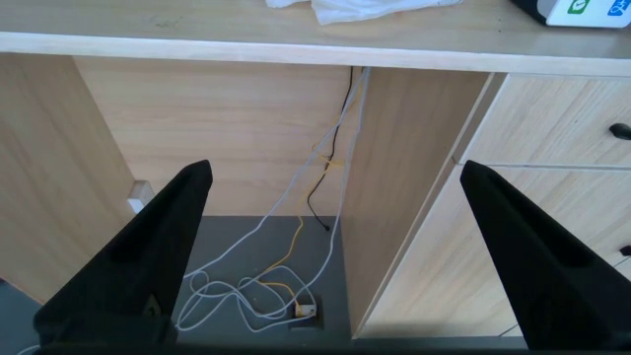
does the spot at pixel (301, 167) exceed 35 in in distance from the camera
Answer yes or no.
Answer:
Yes
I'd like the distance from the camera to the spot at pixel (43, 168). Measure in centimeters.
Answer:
The z-distance from the camera to the spot at pixel (43, 168) is 75 cm.
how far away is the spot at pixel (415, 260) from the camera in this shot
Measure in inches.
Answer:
From the lens, the spot at pixel (415, 260) is about 24 in away.
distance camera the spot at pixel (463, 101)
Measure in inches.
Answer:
The camera sees the spot at pixel (463, 101) at a depth of 16 in.
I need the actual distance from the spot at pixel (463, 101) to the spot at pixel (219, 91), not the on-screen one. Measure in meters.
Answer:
The distance separating the spot at pixel (463, 101) and the spot at pixel (219, 91) is roughly 0.69 m.
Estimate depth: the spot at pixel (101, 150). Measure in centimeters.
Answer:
The z-distance from the camera to the spot at pixel (101, 150) is 96 cm.
